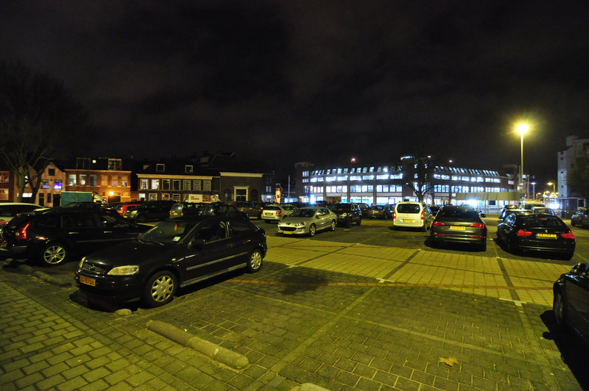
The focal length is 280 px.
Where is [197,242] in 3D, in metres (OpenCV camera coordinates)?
(-1.94, 0.95, 5.68)

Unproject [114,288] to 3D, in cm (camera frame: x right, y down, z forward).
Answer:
(-294, 152, 463)

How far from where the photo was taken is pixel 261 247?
7.64 meters

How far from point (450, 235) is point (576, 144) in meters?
76.8

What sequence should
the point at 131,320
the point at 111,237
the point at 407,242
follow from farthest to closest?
the point at 407,242 → the point at 111,237 → the point at 131,320

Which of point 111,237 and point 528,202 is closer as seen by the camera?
point 111,237

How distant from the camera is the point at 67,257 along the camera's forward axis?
822cm

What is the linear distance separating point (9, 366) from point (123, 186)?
169 ft

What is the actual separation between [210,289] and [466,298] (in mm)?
5231

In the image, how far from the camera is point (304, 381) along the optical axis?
3.03 m

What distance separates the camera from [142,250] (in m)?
5.28

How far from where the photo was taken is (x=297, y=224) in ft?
46.7

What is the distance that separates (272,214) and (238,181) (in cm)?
3215

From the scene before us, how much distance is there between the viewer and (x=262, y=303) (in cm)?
532

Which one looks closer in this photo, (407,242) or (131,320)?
(131,320)

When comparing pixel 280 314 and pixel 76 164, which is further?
pixel 76 164

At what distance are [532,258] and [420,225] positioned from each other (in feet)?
22.9

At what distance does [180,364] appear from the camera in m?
3.37

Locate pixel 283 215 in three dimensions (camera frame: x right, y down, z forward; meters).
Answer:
(-0.94, 1.67, 23.31)

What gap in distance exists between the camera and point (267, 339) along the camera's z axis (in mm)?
3902

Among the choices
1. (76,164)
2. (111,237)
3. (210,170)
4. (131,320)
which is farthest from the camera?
(210,170)

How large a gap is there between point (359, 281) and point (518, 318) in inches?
117

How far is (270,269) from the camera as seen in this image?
7.88 m
